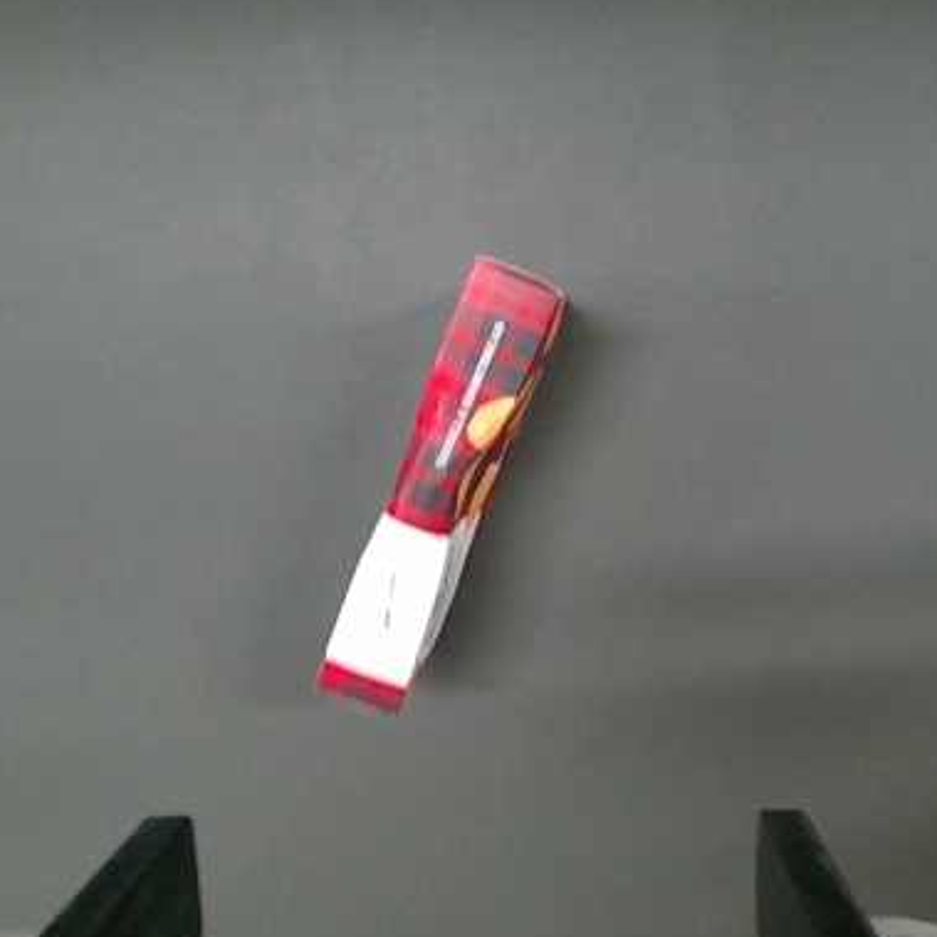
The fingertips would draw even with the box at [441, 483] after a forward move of 25.9 centimetres.
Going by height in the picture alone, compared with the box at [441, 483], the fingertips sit lower.
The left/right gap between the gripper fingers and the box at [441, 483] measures 2.9 centimetres to the left.
